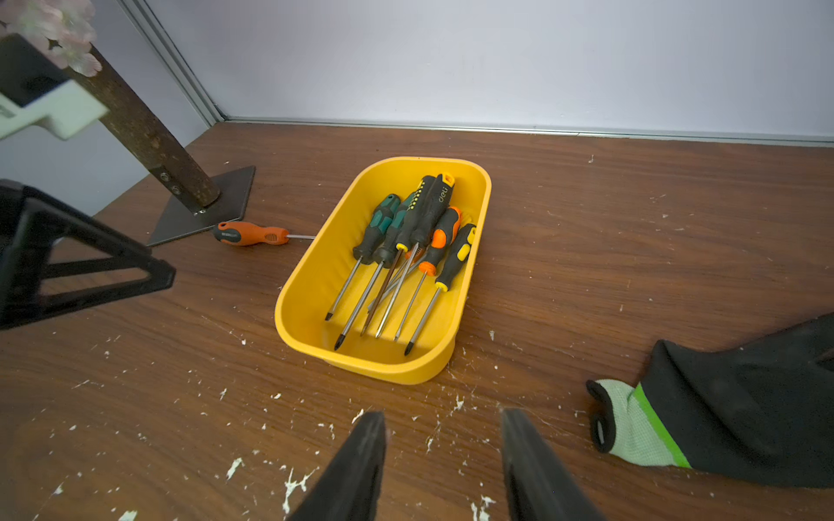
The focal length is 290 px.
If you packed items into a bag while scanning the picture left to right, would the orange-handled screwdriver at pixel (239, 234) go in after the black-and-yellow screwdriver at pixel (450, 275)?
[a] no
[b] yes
[a]

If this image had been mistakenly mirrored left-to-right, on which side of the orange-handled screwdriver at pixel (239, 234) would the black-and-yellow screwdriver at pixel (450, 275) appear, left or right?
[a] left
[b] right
[a]

